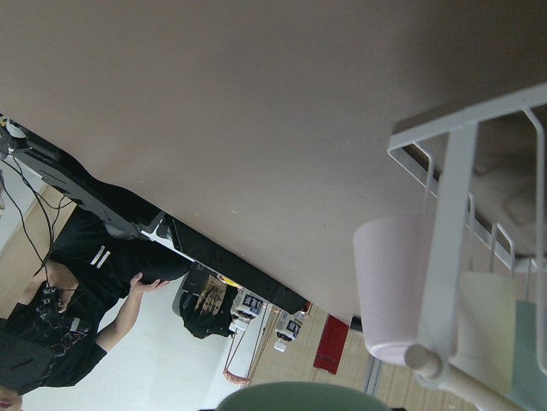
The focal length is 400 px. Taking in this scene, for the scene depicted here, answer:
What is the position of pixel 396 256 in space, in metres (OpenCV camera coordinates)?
(0.081, 0.033, 0.264)

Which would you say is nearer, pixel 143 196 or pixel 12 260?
pixel 143 196

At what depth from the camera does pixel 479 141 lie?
0.981 ft

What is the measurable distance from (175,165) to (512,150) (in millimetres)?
388

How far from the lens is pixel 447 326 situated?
0.707ft

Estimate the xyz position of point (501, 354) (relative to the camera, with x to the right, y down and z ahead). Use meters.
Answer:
(0.166, 0.108, 0.289)

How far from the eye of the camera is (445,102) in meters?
0.278

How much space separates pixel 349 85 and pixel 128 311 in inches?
65.24

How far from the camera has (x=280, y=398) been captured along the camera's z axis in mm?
170

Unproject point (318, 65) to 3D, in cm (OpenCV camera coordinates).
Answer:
(3.2, -10.0, 28.8)

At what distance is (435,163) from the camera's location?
1.108 ft

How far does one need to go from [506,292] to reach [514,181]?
0.298 feet

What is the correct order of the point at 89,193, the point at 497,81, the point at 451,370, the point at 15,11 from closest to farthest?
the point at 451,370
the point at 497,81
the point at 15,11
the point at 89,193

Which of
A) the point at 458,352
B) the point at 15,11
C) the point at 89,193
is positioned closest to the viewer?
the point at 458,352

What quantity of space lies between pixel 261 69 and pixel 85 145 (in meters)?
0.369

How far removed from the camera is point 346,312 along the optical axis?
92.9 cm

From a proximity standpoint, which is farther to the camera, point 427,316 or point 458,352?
point 458,352

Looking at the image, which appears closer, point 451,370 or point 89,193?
point 451,370

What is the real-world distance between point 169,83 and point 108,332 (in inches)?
63.66

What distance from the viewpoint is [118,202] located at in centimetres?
71.0

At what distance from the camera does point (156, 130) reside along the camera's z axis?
0.460 m

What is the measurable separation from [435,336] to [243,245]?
54.7cm

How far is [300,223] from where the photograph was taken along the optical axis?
1.828ft
